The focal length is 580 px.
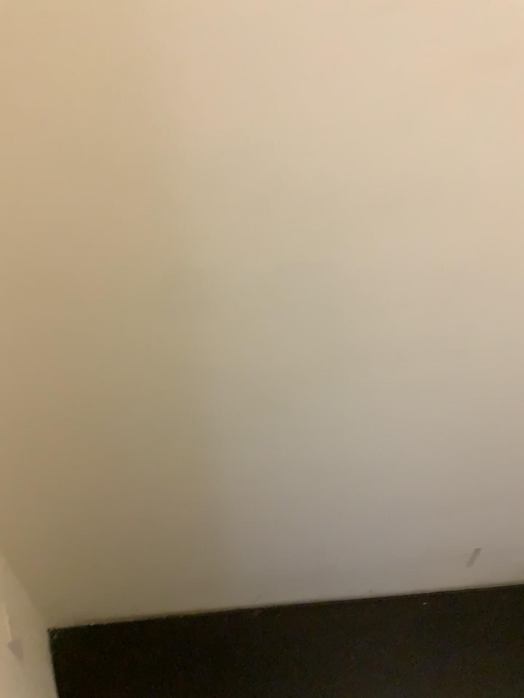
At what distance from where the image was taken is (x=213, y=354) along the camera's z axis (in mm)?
972

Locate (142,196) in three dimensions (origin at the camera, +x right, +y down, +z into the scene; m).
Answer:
(-0.16, -0.20, 0.79)

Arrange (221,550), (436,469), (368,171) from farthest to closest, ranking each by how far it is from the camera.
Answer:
(221,550), (436,469), (368,171)

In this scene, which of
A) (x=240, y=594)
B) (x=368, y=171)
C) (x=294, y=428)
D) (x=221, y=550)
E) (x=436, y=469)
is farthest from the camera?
(x=240, y=594)

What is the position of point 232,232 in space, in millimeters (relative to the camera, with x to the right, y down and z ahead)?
(-41, -158, 833)

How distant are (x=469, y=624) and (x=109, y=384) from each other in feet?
3.60

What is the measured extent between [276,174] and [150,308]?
287 mm

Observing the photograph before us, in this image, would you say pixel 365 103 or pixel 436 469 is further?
pixel 436 469

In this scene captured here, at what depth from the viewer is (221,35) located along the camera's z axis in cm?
67

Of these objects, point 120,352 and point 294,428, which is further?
point 294,428

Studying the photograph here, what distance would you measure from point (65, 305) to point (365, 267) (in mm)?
464

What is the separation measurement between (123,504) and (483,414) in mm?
747

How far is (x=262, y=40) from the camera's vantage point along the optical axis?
0.68 meters

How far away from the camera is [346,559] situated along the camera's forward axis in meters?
1.40

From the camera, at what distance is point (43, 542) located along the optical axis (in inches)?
49.8

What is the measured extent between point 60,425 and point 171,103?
61cm

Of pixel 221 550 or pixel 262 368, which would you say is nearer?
pixel 262 368

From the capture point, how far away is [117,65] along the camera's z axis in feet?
2.25

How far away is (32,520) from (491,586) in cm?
115

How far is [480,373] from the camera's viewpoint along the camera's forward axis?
1040 millimetres

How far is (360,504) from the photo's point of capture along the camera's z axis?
1267mm

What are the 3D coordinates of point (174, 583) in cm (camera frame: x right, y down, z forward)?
(-21, 59, 142)

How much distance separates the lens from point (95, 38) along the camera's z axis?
666 mm
